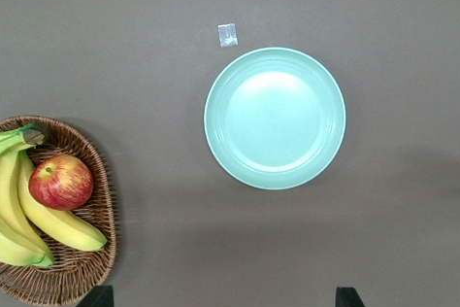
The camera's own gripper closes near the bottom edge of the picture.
up/down in my cam frame to face the small white scrap at (x=228, y=37) -> Up.
Relative to the gripper's current aim, how far over and up or down is the mint-green plate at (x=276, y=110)? -> 1.9in to the right; 3.5in up.
How far forward until the jaws are level with the red-yellow apple? -> 12.7in.
sideways move needed to align with the red-yellow apple? -> 9.2in to the left.
How much reach is still needed along the approach axis to get level with the small white scrap at (x=228, y=37)? -> 15.2in.
Teleop check — nudging the hand 9in forward, would it still be short of the mint-green plate? Write 1 for yes and 0 for no. -> 1
